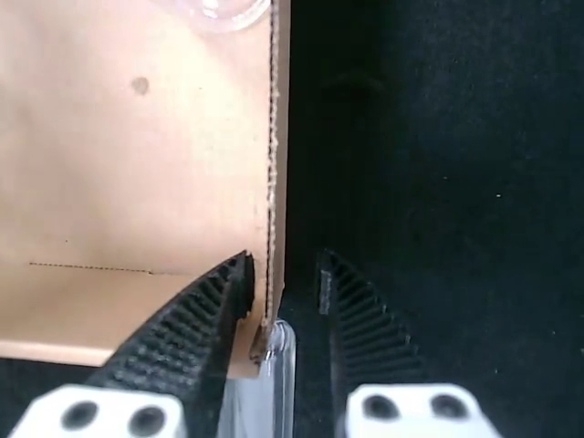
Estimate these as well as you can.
(1) Using depth, how far is the point at (525,281) from the point at (234,234) (centimeters)?
Solution: 10.1 cm.
(2) Which one's further back, the point at (562,328) or the point at (358,346)?
Solution: The point at (562,328).
(3) From this vantage point, how far off is the point at (296,123) (centimeters)?
Solution: 14.3 cm.
